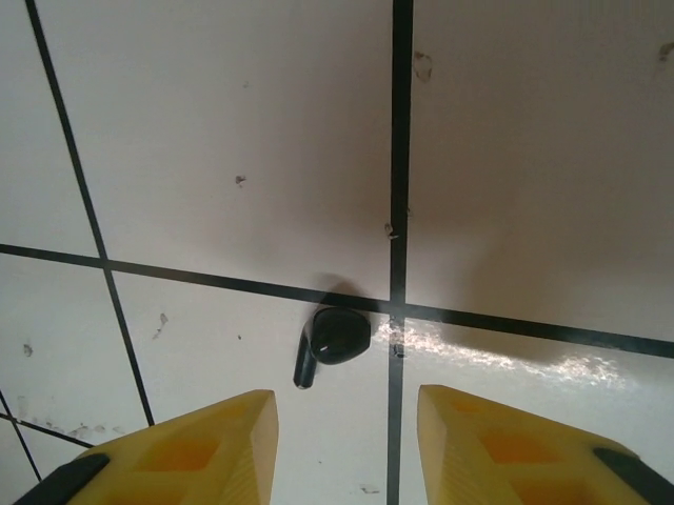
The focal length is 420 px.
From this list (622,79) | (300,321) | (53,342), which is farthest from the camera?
(53,342)

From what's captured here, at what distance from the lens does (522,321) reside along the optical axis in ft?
0.312

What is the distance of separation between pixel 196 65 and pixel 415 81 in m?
0.053

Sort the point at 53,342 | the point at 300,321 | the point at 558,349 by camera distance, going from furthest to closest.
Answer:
the point at 53,342, the point at 300,321, the point at 558,349

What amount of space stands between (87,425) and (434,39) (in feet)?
0.680

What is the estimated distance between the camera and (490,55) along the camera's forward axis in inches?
3.03

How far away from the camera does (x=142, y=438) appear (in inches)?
2.72

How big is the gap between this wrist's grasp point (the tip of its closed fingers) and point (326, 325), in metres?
0.023

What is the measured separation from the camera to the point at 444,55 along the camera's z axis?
0.080 m

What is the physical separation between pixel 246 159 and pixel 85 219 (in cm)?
6.7

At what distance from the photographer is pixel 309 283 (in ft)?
0.368

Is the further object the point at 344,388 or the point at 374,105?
the point at 344,388

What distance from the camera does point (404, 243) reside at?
98 millimetres

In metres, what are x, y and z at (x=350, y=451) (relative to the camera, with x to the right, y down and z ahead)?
(0.004, 0.062, 0.132)

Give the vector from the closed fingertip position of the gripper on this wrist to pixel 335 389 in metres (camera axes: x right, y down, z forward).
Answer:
(-0.002, 0.005, 0.031)

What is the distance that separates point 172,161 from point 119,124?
0.74 inches

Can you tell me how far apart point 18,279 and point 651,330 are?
0.205m

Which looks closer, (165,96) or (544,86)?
(544,86)

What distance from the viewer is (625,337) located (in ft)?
0.289

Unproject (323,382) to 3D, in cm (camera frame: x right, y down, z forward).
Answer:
(-0.4, 3.8, 12.4)

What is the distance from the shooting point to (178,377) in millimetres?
149

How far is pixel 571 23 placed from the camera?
0.071 metres

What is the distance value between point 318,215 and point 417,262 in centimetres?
2.7

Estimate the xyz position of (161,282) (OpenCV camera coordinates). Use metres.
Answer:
(-0.056, 0.008, 0.133)

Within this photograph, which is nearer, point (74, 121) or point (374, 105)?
point (374, 105)

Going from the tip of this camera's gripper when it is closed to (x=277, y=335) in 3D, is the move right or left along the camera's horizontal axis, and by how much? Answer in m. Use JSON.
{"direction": "left", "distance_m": 0.020}

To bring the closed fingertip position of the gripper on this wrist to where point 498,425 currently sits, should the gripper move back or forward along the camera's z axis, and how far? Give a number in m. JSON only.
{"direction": "back", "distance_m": 0.023}
